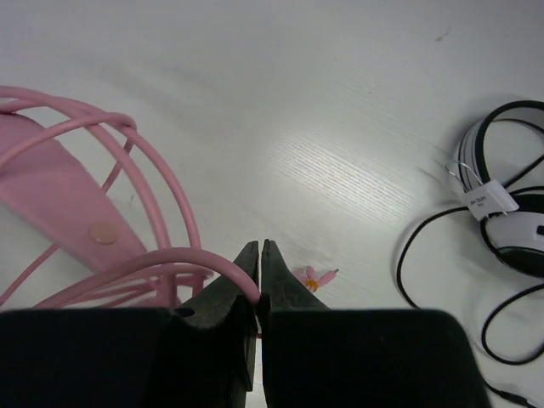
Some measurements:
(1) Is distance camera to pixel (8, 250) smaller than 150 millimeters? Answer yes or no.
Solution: No
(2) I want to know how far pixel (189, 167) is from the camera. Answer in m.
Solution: 0.342 meters
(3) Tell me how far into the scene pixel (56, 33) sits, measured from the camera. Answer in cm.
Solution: 33.4 centimeters
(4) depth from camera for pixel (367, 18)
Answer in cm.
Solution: 36.8 centimeters
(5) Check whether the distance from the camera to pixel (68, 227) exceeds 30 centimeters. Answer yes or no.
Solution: No
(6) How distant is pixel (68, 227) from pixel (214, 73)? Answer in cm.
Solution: 25.9 centimeters
